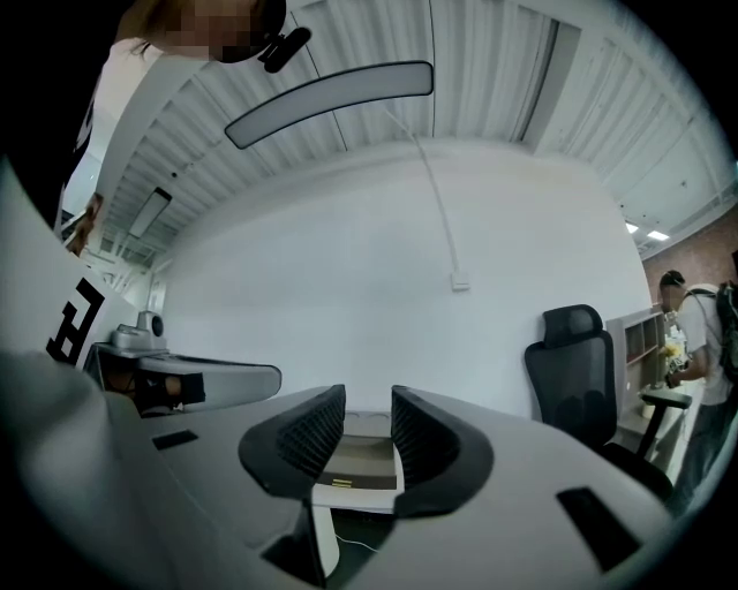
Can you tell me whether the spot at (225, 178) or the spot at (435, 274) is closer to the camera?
The spot at (435, 274)
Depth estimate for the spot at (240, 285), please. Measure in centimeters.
108.8cm
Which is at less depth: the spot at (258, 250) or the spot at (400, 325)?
The spot at (400, 325)
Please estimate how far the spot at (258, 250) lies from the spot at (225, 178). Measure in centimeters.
111.5cm
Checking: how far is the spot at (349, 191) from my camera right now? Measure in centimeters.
111.3cm
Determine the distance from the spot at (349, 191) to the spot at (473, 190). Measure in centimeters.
84.0cm
